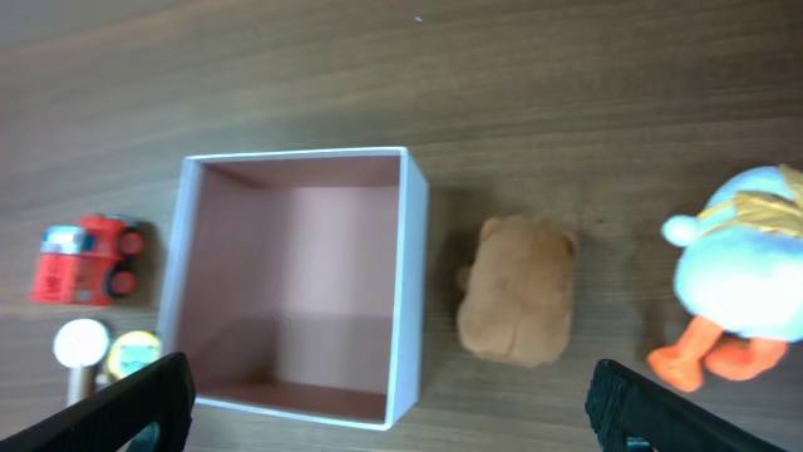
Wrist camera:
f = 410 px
The horizontal direction the tan plush toy at pixel <515, 315> must move in the image to reach the red toy truck is left.
Horizontally, the gripper falls on this side of the white plush toy at pixel <740, 264> in the photo: left
Camera depth of the red toy truck relative to the tan plush toy at pixel <515, 315>: farther.
